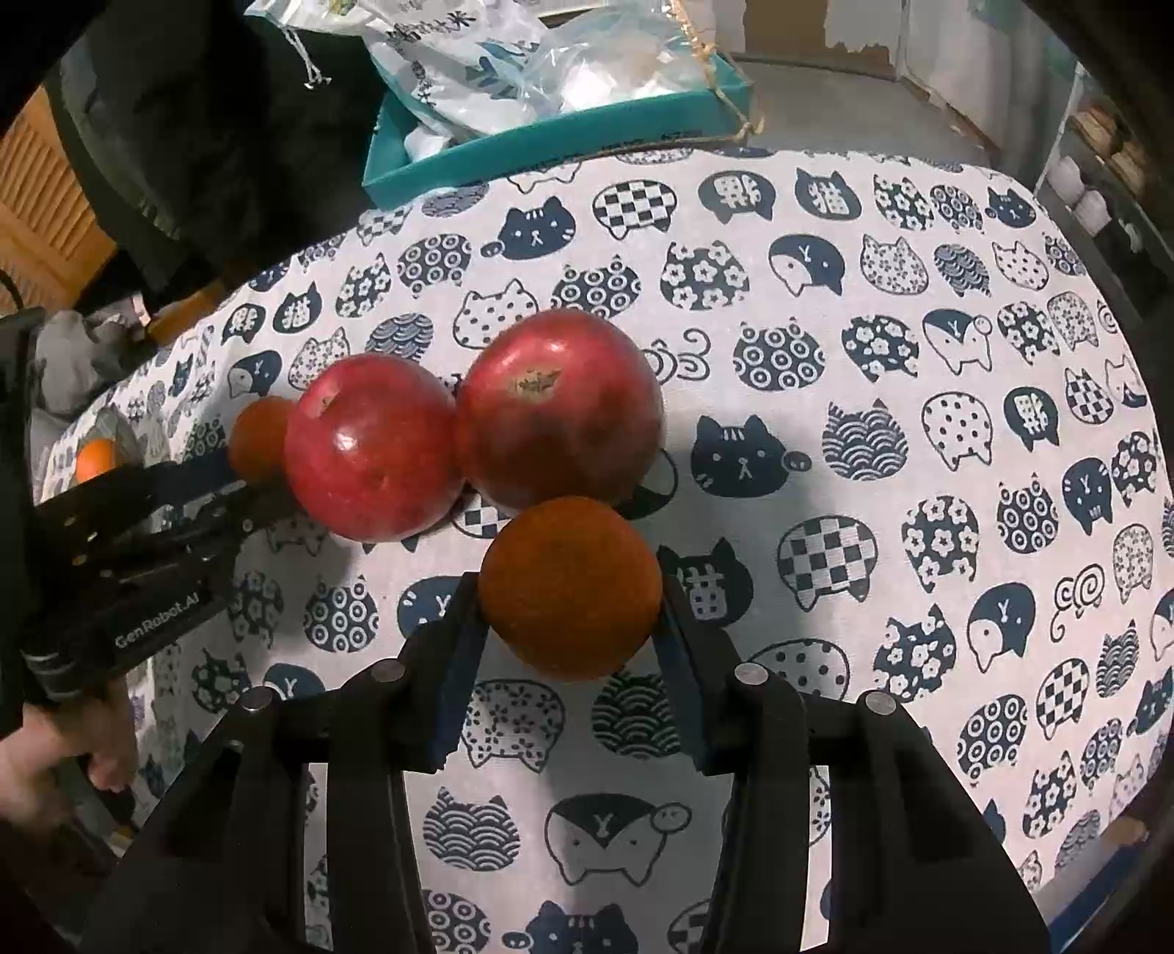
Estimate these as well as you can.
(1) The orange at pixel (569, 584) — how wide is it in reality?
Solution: 4.3cm
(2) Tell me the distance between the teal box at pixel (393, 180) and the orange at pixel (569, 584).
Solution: 37.6cm
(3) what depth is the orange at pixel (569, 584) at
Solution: 9.5cm
